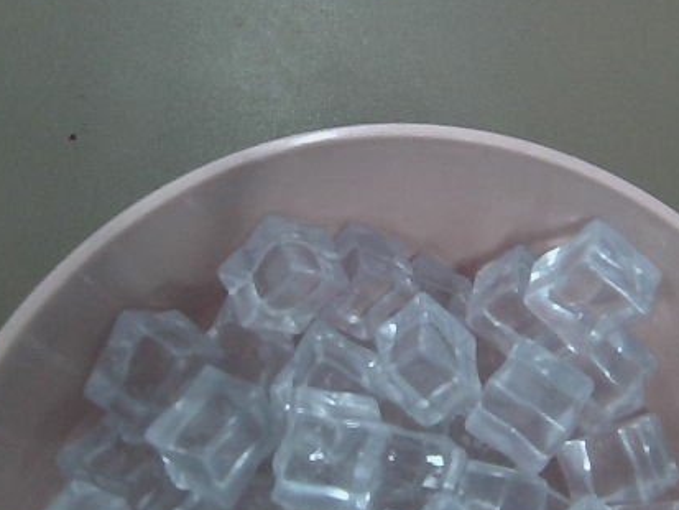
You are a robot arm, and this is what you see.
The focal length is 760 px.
the depth at point (234,147)? In millimeters, please. 273
the depth at point (441,385)? In millimeters, please. 195
the depth at point (188,471)? In millimeters, please. 180
the depth at point (518,153)? In millimeters, please. 175
the depth at point (365,33)? In millimeters, please. 292
the depth at point (38,222)? In millimeters, please. 257
